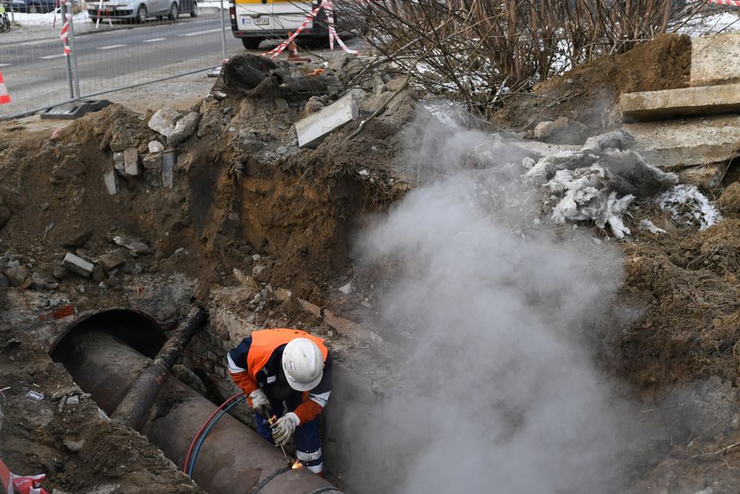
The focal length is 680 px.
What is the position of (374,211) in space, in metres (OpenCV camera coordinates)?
(0.04, -0.27, 5.08)

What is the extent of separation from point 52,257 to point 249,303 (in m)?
1.91

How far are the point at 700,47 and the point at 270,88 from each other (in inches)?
141

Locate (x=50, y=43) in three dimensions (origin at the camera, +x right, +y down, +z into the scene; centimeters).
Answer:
(-391, -251, 849)

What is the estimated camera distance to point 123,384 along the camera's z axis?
490 centimetres

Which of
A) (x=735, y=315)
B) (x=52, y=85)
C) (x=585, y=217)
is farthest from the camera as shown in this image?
(x=52, y=85)

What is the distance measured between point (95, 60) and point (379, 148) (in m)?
5.99

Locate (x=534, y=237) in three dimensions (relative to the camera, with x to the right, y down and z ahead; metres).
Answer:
(1.04, -0.06, 4.19)

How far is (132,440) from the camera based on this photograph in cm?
401

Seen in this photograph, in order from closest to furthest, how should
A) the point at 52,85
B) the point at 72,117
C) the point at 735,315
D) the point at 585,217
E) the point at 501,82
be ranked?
the point at 735,315, the point at 585,217, the point at 501,82, the point at 72,117, the point at 52,85

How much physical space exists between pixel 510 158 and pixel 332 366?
1976 millimetres

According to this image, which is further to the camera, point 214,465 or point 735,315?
point 214,465

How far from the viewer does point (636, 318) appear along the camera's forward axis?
358 centimetres

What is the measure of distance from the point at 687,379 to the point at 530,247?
122cm

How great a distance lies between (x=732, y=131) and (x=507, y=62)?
2.30 m

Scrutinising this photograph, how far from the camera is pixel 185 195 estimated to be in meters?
6.19

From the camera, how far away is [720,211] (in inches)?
169

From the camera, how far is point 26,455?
375cm

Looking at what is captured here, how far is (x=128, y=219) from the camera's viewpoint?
642 cm

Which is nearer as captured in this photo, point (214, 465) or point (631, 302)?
point (631, 302)

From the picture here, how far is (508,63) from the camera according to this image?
614cm

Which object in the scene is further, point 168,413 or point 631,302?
point 168,413

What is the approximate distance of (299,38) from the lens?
10.5m
